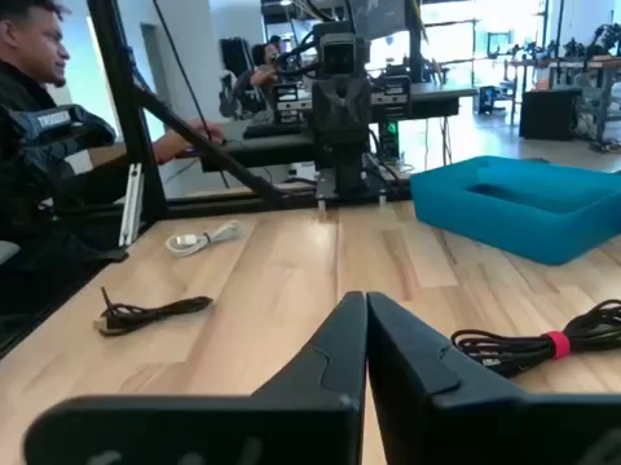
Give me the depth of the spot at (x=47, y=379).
~38.2 cm.

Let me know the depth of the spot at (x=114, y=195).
~82.7 cm.

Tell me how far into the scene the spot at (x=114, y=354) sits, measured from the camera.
~40.7 cm.

